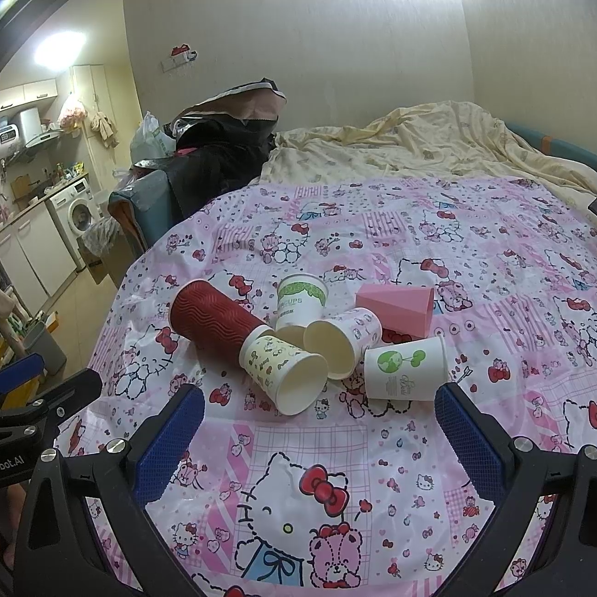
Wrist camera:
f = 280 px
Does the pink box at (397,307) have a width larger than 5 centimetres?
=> Yes.
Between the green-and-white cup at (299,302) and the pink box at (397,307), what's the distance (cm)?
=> Roughly 12 centimetres.
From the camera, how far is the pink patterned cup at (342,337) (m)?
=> Roughly 0.28 metres.
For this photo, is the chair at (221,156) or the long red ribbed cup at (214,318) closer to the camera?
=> The long red ribbed cup.
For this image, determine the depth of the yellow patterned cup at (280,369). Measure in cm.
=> Roughly 26 centimetres.
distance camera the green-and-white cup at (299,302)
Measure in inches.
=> Roughly 14 inches.
